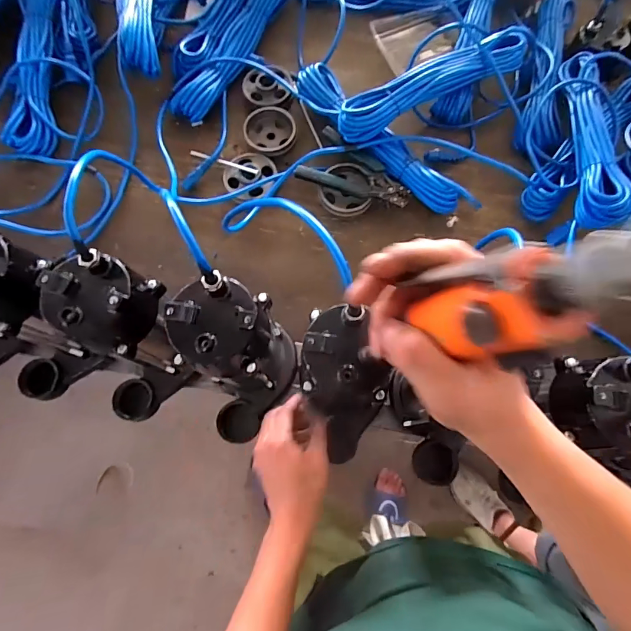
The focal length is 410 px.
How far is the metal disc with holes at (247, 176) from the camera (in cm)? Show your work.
Opposite edges: (222, 172), (276, 172)
True size ≈ 8.8 cm
Size in pixels = 276 - 222 = 54 px
Distance from the camera = focal length × true size / size in pixels = 410 × 8.8 / 54 = 66.8 cm
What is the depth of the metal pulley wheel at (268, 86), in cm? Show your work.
Opposite edges: (242, 81), (292, 81)
True size ≈ 9.1 cm
Size in pixels = 292 - 242 = 50 px
Distance from the camera = focal length × true size / size in pixels = 410 × 9.1 / 50 = 74.6 cm
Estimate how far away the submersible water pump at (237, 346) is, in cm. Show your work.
Opposite edges: (183, 287), (259, 429)
True size ≈ 18.1 cm
Size in pixels = √((259 - 183)² + (429 - 287)²) = 161 px
Distance from the camera = focal length × true size / size in pixels = 410 × 18.1 / 161 = 46.1 cm
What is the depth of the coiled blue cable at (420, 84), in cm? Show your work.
Opposite edges: (339, 130), (527, 39)
True size ≈ 34.9 cm
Size in pixels = √((527 - 339)² + (130 - 39)²) = 209 px
Distance from the camera = focal length × true size / size in pixels = 410 × 34.9 / 209 = 68.5 cm
